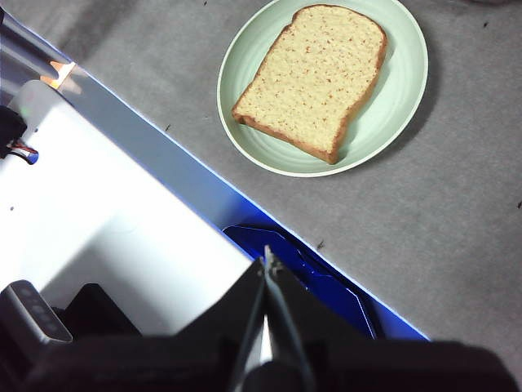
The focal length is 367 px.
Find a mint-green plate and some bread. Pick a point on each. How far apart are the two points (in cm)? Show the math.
Mint-green plate: at (399, 99), depth ≈ 33.8 cm
Bread: at (314, 77), depth ≈ 35.3 cm
Difference across the image ≈ 8.0 cm
Depth difference = 35.3 - 33.8 = 1.5 cm
Straight-line distance = √(difference across the image² + depth difference²) = √(8.0² + 1.5²) = 8.1 cm
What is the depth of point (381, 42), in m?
0.34
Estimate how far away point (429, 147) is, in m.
0.33
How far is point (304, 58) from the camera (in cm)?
36.1
